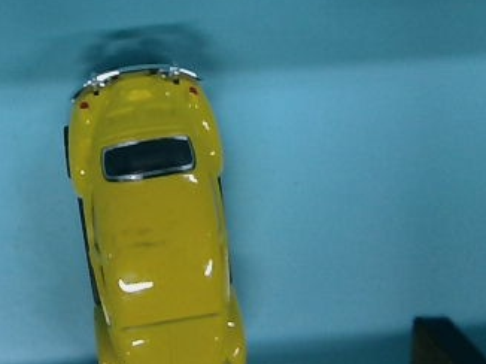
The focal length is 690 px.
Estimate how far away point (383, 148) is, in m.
0.230
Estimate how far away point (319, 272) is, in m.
0.236
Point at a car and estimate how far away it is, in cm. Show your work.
Location: (143, 142)
Edges: (83, 242), (224, 219)
Size in pixels = √((224 - 83)² + (242 - 219)²) = 143 px
Real size ≈ 4.1 cm
Distance = focal length × real size / size in pixels = 690 × 4.1 / 143 = 19.8 cm
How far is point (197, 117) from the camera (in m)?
0.195
